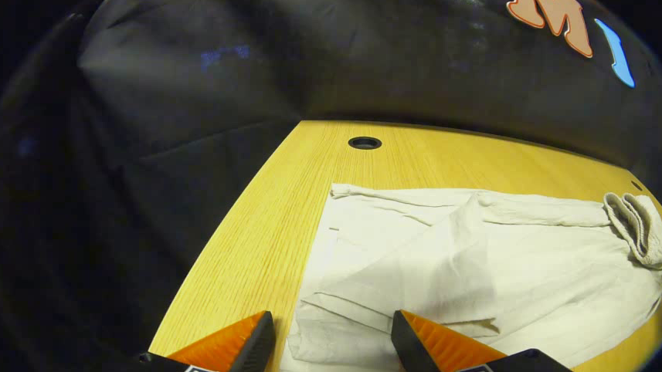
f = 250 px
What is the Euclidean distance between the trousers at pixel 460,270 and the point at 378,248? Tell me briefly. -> It comes to 0.069 m.
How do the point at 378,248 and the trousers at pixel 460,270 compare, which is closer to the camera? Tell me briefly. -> It looks like the trousers at pixel 460,270 is nearer.
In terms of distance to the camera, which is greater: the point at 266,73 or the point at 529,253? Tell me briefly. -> That would be the point at 266,73.
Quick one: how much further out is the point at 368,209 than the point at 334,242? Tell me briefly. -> I'd say 0.041 m.
